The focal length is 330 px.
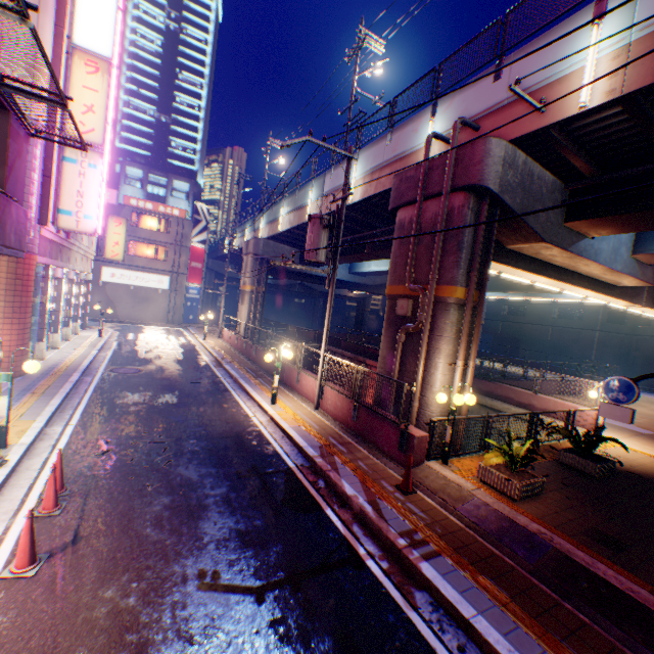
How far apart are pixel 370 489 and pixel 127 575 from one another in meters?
4.72

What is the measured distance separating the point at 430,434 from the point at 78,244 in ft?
66.4

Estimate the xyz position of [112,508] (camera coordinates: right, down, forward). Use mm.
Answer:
(-3933, 3332, 6008)

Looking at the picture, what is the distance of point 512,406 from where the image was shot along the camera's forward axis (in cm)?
1684

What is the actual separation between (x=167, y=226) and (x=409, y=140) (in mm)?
31180

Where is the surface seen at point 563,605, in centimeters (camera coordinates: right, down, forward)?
(355, 417, 490)

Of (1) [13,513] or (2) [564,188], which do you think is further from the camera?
(2) [564,188]

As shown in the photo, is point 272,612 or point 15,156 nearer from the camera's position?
point 272,612

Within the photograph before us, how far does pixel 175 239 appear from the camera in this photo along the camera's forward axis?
35.9 metres

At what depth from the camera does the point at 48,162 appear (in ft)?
39.1

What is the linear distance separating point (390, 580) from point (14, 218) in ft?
35.4

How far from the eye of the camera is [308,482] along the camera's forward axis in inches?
306

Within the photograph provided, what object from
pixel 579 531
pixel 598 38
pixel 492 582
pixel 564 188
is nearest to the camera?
pixel 492 582

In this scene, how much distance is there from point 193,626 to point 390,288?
10.3 metres

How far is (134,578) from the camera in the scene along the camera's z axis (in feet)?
15.2

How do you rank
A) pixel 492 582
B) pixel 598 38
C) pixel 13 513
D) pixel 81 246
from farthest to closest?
pixel 81 246 → pixel 598 38 → pixel 13 513 → pixel 492 582

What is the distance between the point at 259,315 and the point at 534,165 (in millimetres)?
23230

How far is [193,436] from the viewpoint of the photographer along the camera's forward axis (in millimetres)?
9406

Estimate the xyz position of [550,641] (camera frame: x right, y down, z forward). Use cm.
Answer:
(293, 412, 429)

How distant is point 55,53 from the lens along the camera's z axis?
11.7m

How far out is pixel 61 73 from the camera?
11.8 m

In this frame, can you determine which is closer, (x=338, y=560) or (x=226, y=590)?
(x=226, y=590)

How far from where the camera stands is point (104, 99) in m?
13.1
